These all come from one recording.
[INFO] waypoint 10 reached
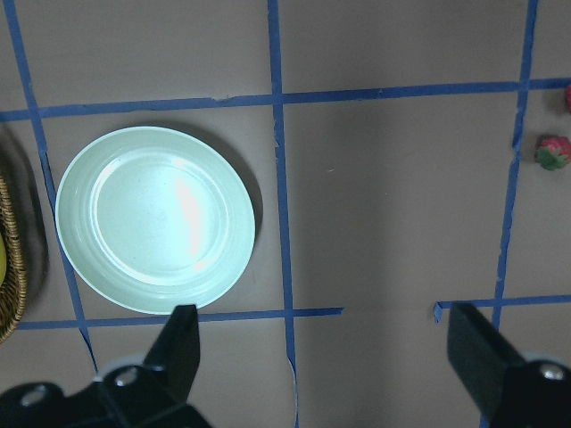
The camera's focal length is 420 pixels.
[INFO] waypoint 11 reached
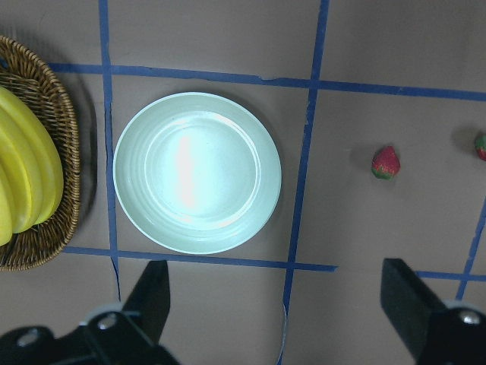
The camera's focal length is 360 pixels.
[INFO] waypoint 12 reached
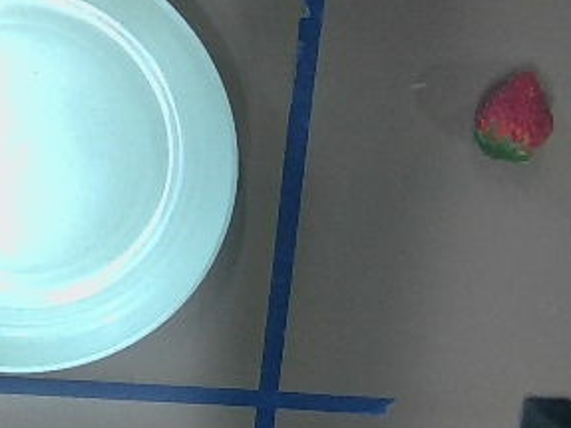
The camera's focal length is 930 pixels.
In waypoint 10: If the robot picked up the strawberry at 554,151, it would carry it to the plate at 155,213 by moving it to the left in the frame.
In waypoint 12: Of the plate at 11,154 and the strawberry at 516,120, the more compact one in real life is the strawberry.
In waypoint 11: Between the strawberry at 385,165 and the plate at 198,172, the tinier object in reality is the strawberry.
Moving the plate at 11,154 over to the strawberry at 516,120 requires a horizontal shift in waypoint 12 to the right.
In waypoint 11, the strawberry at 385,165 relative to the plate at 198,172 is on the right.
